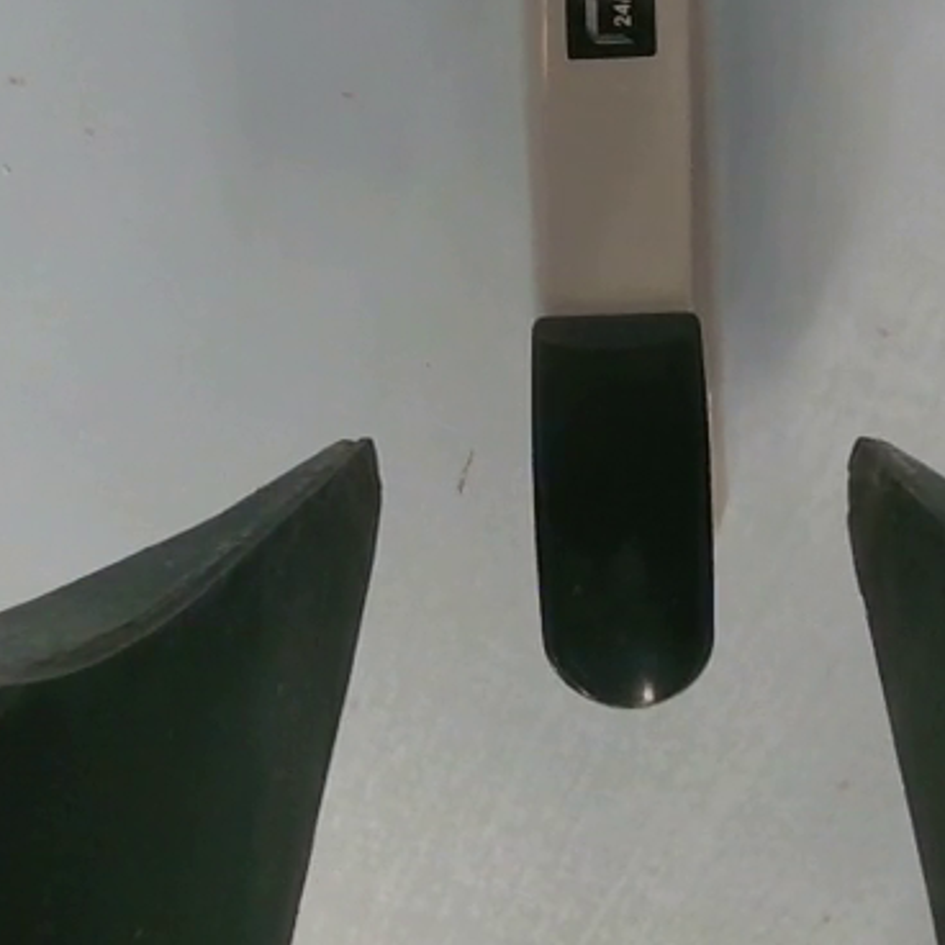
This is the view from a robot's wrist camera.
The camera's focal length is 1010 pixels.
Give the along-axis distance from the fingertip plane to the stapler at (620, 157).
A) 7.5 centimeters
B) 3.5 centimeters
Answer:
B) 3.5 centimeters
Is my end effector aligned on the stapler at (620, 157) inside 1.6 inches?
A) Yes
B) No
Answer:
A) Yes
